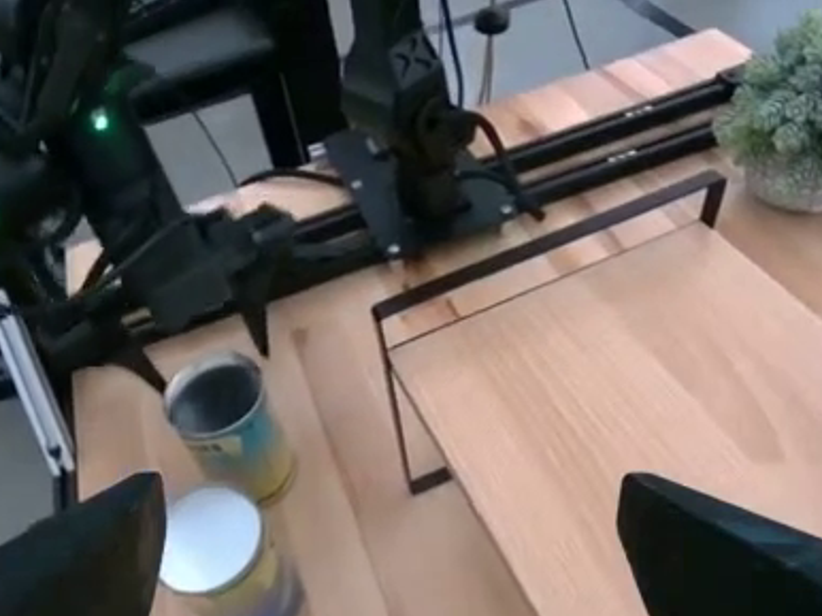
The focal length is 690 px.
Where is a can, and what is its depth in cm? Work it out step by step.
Location: (226, 568)
Edge pixels: (192, 604), (268, 528)
Size in pixels = √((268 − 192)² + (604 − 528)²) = 107 px
Actual size ≈ 5.6 cm
Depth = focal length × actual size / size in pixels = 690 × 5.6 / 107 = 36.1 cm
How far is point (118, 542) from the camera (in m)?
0.086
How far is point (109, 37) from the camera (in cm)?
34.1
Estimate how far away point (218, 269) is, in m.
0.398
